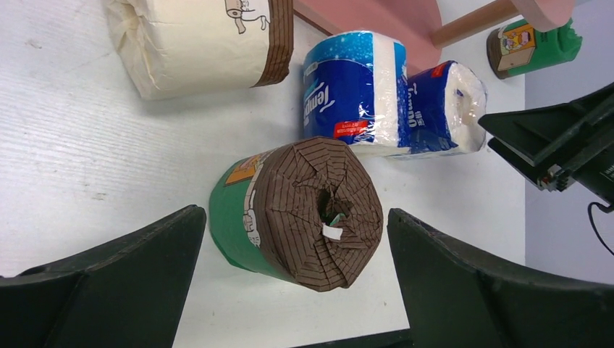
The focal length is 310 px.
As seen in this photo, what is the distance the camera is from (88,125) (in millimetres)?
245

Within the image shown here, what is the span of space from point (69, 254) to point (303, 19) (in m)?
0.34

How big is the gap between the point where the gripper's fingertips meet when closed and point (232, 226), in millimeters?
116

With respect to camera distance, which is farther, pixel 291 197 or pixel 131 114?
pixel 131 114

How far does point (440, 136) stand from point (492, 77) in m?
0.42

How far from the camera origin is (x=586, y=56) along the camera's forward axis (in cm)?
70.3

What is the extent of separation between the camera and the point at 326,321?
368mm

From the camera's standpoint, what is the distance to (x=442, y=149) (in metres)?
0.36

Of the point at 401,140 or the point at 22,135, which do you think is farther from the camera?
the point at 401,140

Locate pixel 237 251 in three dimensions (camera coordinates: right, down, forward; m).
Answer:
(-0.057, 0.061, 0.262)

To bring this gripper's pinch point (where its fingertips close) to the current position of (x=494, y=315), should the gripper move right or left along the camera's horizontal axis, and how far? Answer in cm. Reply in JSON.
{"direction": "right", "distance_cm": 4.4}

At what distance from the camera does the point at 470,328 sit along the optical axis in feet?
0.24

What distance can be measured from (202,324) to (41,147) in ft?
0.64

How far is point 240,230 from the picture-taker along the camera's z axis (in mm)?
237

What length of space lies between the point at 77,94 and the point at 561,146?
44.1 centimetres

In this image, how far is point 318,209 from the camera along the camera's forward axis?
23.8cm

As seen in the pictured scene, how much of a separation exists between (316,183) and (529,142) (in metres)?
0.24

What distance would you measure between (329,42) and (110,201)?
9.51 inches

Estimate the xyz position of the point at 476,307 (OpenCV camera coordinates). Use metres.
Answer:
(0.039, 0.030, 0.071)

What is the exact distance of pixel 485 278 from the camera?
6.8 centimetres

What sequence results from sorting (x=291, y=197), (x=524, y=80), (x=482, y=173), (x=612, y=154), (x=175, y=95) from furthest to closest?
1. (x=524, y=80)
2. (x=482, y=173)
3. (x=612, y=154)
4. (x=175, y=95)
5. (x=291, y=197)

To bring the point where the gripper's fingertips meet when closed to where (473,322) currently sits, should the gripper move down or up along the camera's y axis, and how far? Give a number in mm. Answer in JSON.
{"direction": "down", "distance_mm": 17}

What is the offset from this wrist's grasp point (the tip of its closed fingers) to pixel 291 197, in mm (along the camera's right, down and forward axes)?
(-4, -4, 63)

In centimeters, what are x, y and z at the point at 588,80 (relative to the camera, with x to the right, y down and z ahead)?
(63.3, -21.7, 69.2)

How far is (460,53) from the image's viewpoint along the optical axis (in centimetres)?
58.5

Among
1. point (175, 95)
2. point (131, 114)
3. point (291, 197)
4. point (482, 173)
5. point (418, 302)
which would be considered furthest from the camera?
point (482, 173)

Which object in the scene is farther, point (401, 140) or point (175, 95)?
point (401, 140)
